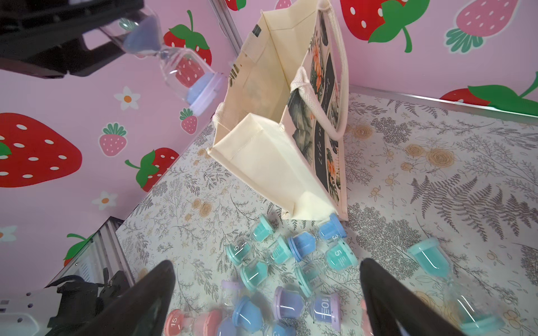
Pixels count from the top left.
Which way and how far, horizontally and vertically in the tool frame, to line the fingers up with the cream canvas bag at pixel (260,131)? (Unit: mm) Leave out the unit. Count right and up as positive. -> -8, 20
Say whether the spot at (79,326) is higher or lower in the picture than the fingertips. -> lower
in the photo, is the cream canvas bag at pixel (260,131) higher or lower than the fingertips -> higher
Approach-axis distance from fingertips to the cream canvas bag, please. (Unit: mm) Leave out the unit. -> 156
